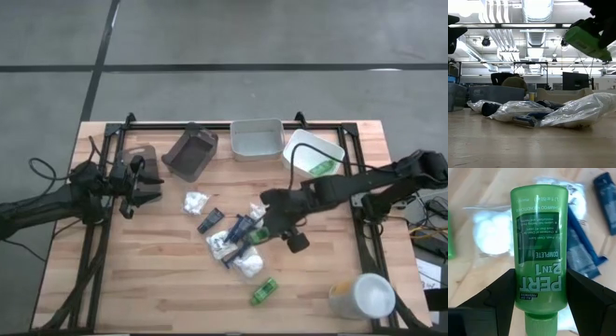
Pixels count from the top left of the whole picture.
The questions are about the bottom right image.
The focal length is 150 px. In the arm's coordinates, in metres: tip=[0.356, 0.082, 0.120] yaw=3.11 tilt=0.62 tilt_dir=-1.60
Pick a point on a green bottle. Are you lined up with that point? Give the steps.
Green bottle: at (540, 248)
Going straight down, the gripper lands at: (543, 277)
Error right in the image: about -0.004 m
Error up in the image: about 0.014 m
Image right, in the arm's axes = (cos(yaw), sin(yaw)) = (cos(3.11), sin(3.11)) = (-1.000, 0.032)
Image up, in the arm's axes = (-sin(yaw), cos(yaw)) = (-0.032, -1.000)
Move = error right * image right + error up * image up = -0.004 * (-1.000, 0.032) + 0.014 * (-0.032, -1.000) = (0.004, -0.014) m
Goal = tip + move = (0.356, 0.082) + (0.004, -0.014) = (0.360, 0.068) m
Length of the move = sqrt(0.004^2 + (-0.014)^2) = 0.015 m
Lined up (within 0.02 m)? 0.015 < 0.02, so yes
